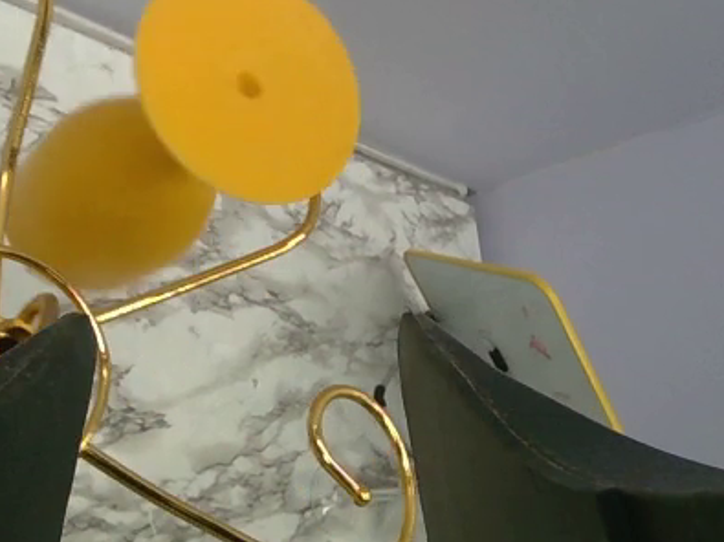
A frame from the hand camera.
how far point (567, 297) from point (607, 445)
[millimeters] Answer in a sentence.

A string stretched from point (567, 297) to point (607, 445) would measure 964 mm.

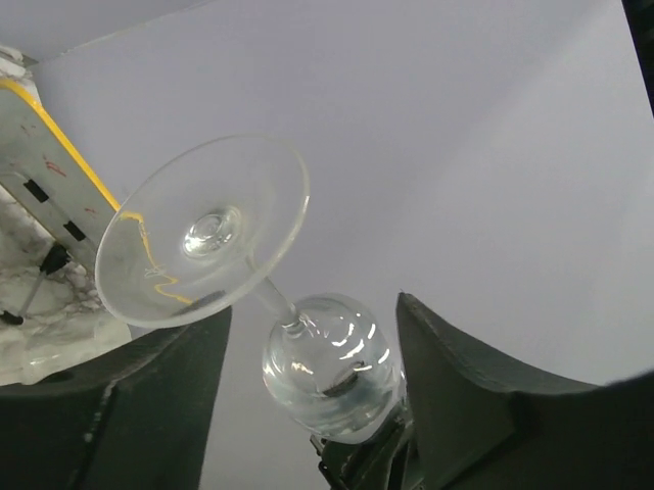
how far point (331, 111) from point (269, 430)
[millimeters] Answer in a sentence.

A string stretched from point (331, 111) to point (269, 430) would measure 575 mm.

